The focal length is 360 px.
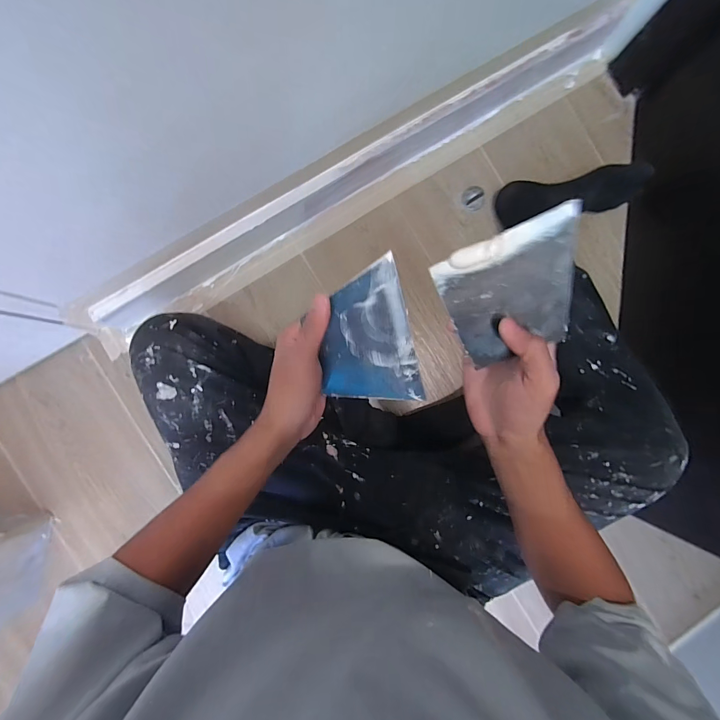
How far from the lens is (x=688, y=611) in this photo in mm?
687

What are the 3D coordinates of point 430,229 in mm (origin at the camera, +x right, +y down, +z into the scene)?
(132, -242, 674)

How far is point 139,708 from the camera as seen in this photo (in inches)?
8.02

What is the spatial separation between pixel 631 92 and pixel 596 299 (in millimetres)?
436

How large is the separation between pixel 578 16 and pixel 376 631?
85.8 cm

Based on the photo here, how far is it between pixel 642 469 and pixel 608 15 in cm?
72.0

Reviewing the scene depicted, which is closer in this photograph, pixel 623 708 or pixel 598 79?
pixel 623 708

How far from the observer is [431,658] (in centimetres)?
26.4

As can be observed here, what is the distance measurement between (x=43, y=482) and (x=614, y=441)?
0.880m

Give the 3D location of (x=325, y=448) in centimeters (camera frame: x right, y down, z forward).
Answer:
(-4.8, 12.3, 50.2)

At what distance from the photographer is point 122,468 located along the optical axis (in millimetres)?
627

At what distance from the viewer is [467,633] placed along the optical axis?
11.70 inches

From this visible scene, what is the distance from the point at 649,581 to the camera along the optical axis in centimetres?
69.8

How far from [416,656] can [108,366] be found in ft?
2.075

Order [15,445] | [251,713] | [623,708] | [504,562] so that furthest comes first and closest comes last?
[15,445], [504,562], [623,708], [251,713]

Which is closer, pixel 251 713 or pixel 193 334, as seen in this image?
pixel 251 713

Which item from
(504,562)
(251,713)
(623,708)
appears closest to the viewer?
(251,713)

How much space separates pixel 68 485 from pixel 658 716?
78.5cm

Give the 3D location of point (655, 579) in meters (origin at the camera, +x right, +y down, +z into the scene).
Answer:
(0.564, 0.420, 0.692)

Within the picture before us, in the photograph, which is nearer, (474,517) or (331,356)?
(331,356)

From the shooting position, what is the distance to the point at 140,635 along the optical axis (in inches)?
10.97

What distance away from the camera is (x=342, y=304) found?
34.1 cm

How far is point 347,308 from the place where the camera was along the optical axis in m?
0.343
